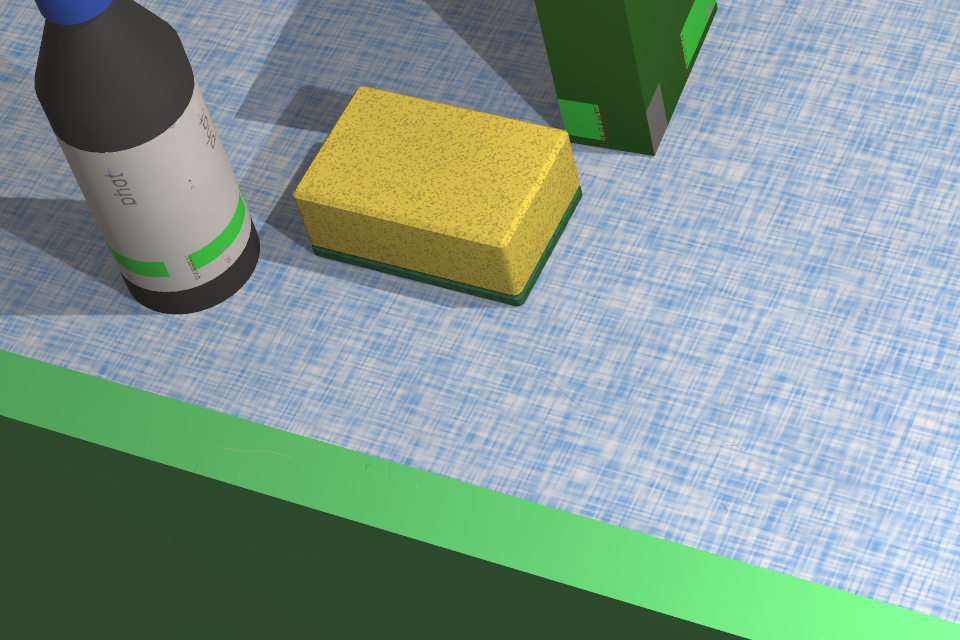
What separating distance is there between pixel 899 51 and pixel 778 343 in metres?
0.156

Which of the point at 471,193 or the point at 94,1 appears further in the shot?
the point at 471,193

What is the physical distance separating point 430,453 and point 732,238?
149mm

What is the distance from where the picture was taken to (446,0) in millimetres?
1108

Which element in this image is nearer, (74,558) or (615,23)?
(74,558)

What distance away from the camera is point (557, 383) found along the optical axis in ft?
3.171

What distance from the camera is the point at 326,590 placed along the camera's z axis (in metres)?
0.696

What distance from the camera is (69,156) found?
0.963 m

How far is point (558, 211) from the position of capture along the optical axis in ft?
3.288

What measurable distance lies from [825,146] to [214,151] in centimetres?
24.5

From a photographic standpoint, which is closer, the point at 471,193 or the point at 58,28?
the point at 58,28

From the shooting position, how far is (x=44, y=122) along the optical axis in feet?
3.634

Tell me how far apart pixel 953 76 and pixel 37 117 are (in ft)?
1.304

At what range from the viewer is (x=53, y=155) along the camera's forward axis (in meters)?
1.094

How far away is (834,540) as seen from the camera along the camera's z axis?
0.900m

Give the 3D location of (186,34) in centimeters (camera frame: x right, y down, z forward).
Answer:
(-13.1, -12.8, 112.5)

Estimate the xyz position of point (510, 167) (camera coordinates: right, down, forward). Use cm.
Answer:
(1.2, -6.0, 98.6)
